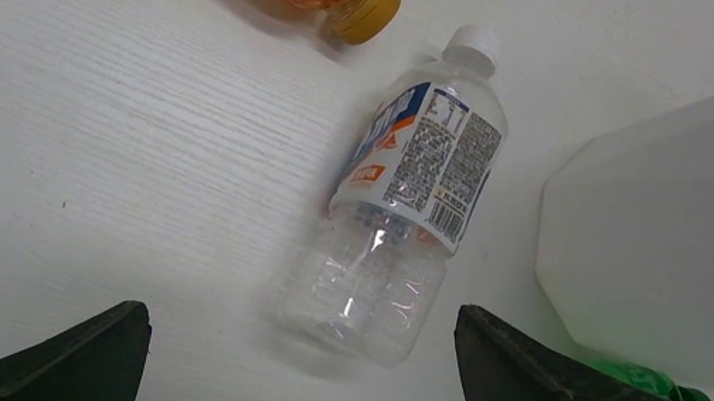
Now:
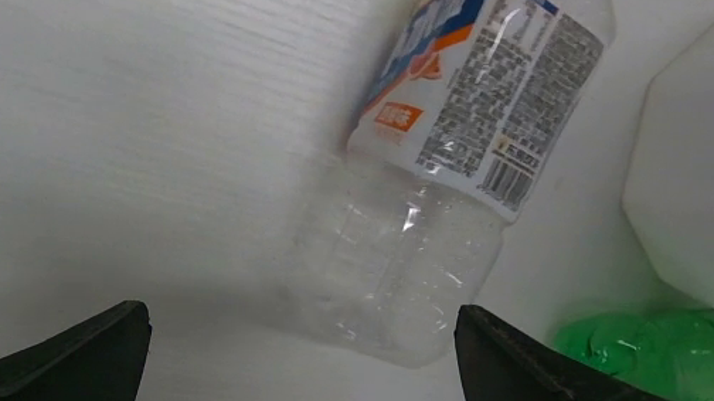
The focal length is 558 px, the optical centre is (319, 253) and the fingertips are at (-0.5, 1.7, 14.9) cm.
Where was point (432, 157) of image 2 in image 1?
[393, 196]
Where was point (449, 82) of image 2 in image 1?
[402, 149]
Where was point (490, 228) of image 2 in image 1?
[437, 257]
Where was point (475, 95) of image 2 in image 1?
[420, 157]
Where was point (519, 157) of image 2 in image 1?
[452, 203]
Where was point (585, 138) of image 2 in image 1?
[502, 222]
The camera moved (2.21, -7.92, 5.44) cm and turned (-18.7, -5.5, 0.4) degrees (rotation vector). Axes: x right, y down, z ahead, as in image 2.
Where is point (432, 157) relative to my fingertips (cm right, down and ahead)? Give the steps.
In image 1: (393, 196)
Lens distortion: small
Corrected for the turn = (393, 196) rotated by (18.7, 5.5, -0.4) degrees = (458, -6)
Parallax in y = -6 - 157 = -163 px
Pixels from centre = -6 - 253 = -259 px
Depth = (focal length × move down - pixels from centre × move ahead) / parallax = (558 × (-7.92) - (-259) × 5.44) / (-163) = (-4419.36 - (-1408.96)) / (-163) = -3010.4 / (-163) = 18.5 cm
Right of the camera = (x - centre x) × depth / focal length = (432 - 319) × 18.5 / 558 = 3.7 cm
Down from the camera = (y - centre y) × depth / focal length = (157 - 253) × 18.5 / 558 = -3.2 cm
Offset = (right, down, depth) - fingertips = (3.7, -3.2, 18.5) - (-0.5, 1.7, 14.9) = (4.2, -4.9, 3.6) cm
If I closed now, would that point be between the fingertips? no
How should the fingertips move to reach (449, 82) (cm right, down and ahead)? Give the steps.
In image 1: (402, 149)
Lens distortion: small
Corrected for the turn = (402, 149) rotated by (18.7, 5.5, -0.4) degrees = (471, -65)
Parallax in y = -65 - 82 = -147 px
Pixels from centre = -65 - 253 = -318 px
Depth = (focal length × move down - pixels from centre × move ahead) / parallax = (558 × (-7.92) - (-318) × 5.44) / (-147) = (-4419.36 - (-1729.92)) / (-147) = -2689.44 / (-147) = 18.3 cm
Right of the camera = (x - centre x) × depth / focal length = (449 - 319) × 18.3 / 558 = 4.3 cm
Down from the camera = (y - centre y) × depth / focal length = (82 - 253) × 18.3 / 558 = -5.6 cm
Offset = (right, down, depth) - fingertips = (4.3, -5.6, 18.3) - (-0.5, 1.7, 14.9) = (4.8, -7.3, 3.4) cm
If I closed now, would that point be between the fingertips? no
